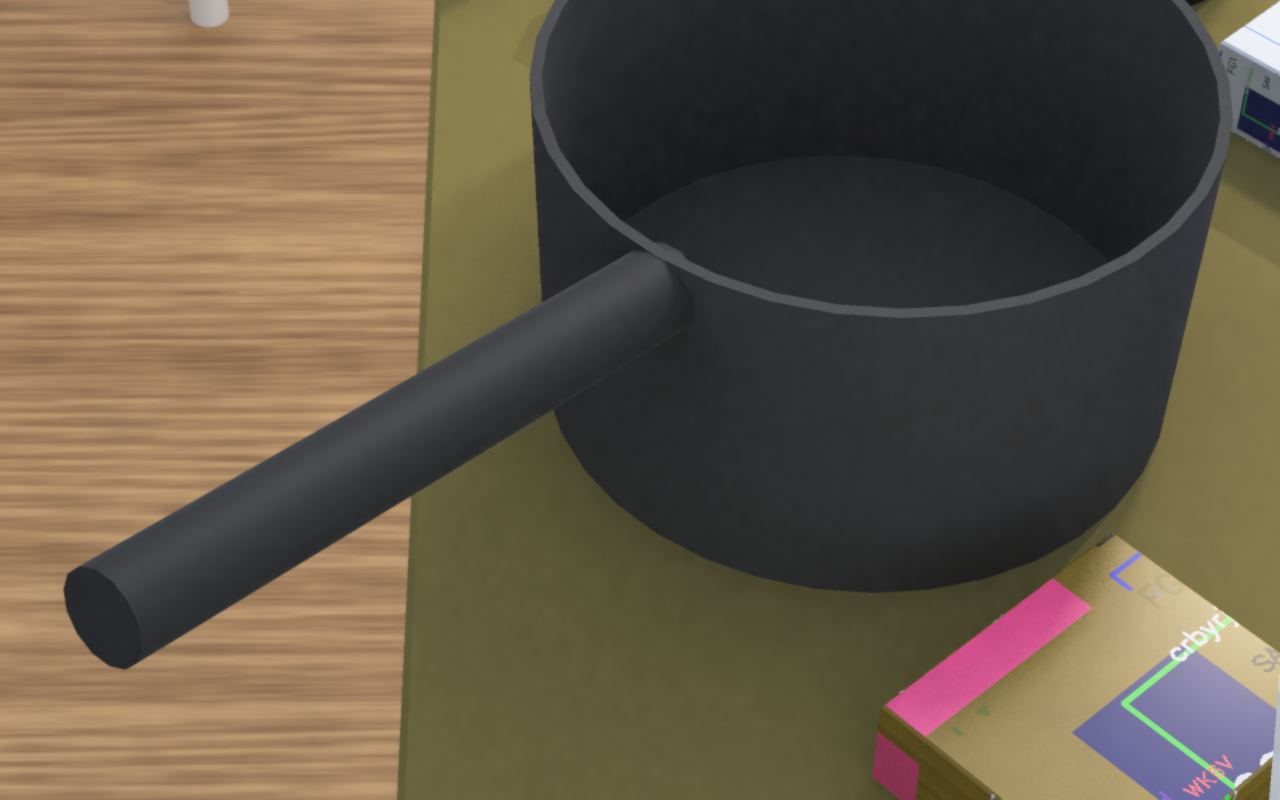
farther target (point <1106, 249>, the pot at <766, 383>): point <1106, 249>
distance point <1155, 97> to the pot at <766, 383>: 151 millimeters
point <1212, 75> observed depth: 704 millimeters
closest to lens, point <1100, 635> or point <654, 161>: point <1100, 635>
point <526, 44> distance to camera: 861 millimeters
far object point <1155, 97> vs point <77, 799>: point <77, 799>
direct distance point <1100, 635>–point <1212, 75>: 143 millimeters
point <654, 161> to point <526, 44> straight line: 86 millimeters
